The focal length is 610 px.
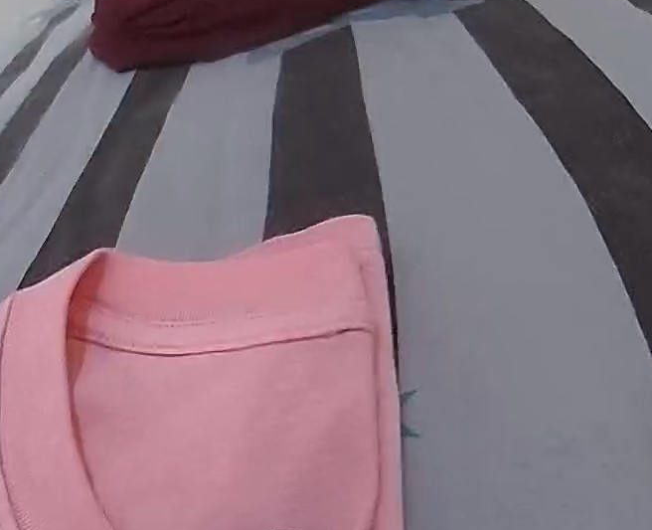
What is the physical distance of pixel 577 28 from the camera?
273 mm

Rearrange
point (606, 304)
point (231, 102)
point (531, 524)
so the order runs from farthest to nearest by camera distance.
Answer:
1. point (231, 102)
2. point (606, 304)
3. point (531, 524)

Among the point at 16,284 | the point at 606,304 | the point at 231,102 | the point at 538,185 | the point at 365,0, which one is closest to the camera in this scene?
the point at 606,304

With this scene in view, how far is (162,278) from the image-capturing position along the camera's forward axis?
6.61 inches

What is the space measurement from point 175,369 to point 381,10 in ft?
0.933

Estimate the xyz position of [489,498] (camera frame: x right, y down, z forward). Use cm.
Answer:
(3.3, 4.4, 11.1)

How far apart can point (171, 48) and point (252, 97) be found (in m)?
0.112

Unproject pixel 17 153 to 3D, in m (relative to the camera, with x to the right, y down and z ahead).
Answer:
(-0.183, -0.076, 0.338)

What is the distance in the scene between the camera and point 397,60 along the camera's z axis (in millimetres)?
283

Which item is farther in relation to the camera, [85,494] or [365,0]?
[365,0]

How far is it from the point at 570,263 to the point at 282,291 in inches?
3.03

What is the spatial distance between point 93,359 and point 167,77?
249mm

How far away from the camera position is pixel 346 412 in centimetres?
12.6

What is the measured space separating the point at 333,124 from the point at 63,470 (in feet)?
0.561

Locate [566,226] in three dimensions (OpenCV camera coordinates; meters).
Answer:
(0.068, -0.013, 0.166)

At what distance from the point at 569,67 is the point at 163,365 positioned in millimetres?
208

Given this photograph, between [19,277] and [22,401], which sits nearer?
[22,401]

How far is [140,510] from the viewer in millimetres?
118

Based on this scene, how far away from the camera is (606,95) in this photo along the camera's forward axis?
0.714 ft

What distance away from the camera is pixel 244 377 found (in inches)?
5.52

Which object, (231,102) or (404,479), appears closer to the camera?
(404,479)

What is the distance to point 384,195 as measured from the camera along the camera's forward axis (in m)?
0.198

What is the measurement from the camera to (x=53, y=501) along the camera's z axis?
12.1 cm
